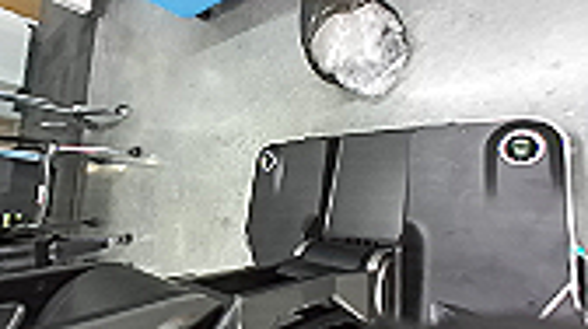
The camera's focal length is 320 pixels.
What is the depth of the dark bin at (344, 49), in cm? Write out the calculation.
Physical size ≈ 30.1 cm
Edges: (306, 49), (411, 49)
Size in the image = 411 − 306 = 105 px
Distance from the camera = focal length × physical size ÷ size in the image = 320 × 30.1 ÷ 105 = 91.7 cm
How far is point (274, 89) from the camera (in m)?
1.229
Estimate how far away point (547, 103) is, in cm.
71.0
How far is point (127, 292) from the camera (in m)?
0.273
